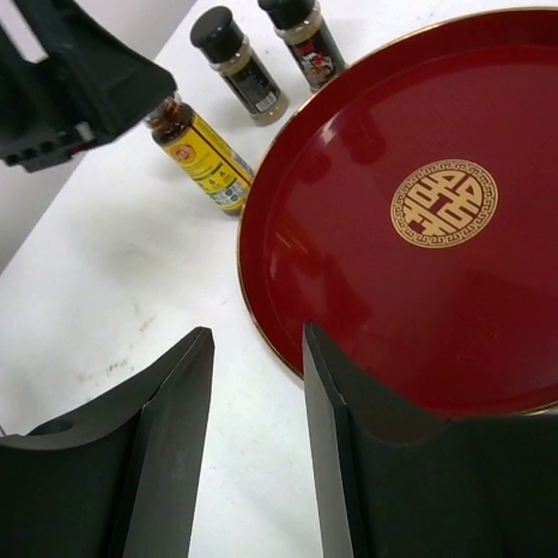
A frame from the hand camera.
The lateral offset of the dark-lidded jar at [216, 34] from the gripper fingertips is 38 millimetres to the left.
Ignoring sideways offset, the brown bottle at [181, 133] is ahead of the fingertips along the approach axis by 218 millimetres.
The forward offset of the dark-lidded jar at [216, 34] from the gripper's fingertips along the gripper's axis is 308 millimetres.
To be in line with the brown bottle at [181, 133], the fingertips should slide 60 millimetres to the left.
